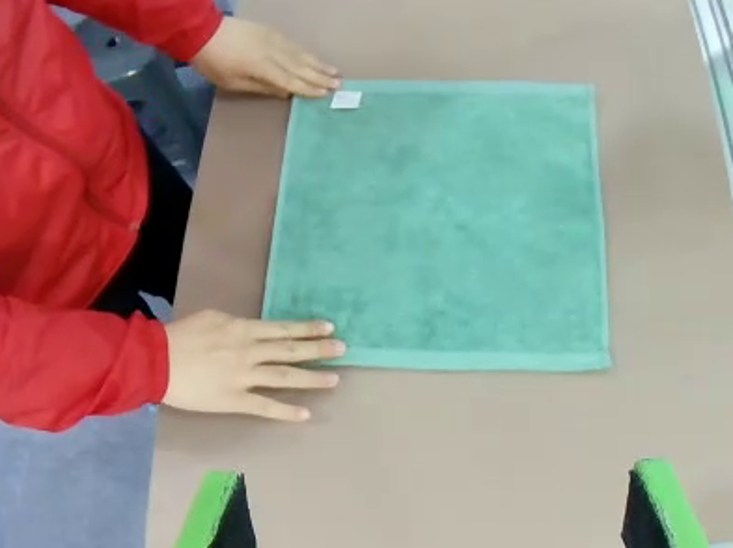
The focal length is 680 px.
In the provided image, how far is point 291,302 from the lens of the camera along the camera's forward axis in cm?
68.7

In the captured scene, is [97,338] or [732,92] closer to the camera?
[97,338]

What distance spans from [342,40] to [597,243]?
0.40m

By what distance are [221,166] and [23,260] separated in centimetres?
25.8

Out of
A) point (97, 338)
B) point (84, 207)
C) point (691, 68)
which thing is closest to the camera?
point (97, 338)

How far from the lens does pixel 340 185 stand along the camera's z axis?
73.0 centimetres

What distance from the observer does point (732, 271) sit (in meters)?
0.63

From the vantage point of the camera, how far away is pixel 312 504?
1.995 ft

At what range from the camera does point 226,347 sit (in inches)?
23.79

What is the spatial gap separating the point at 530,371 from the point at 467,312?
86 mm

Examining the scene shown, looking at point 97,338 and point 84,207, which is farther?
point 84,207

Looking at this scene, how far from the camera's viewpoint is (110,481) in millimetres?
1561

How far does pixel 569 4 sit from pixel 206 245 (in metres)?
0.54

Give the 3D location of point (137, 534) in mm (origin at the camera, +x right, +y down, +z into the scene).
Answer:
(-570, 622, 1502)

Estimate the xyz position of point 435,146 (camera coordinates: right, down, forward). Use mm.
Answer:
(74, -141, 732)

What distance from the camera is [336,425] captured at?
63.4 centimetres

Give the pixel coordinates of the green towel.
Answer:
[441,228]

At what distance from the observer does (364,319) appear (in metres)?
0.67
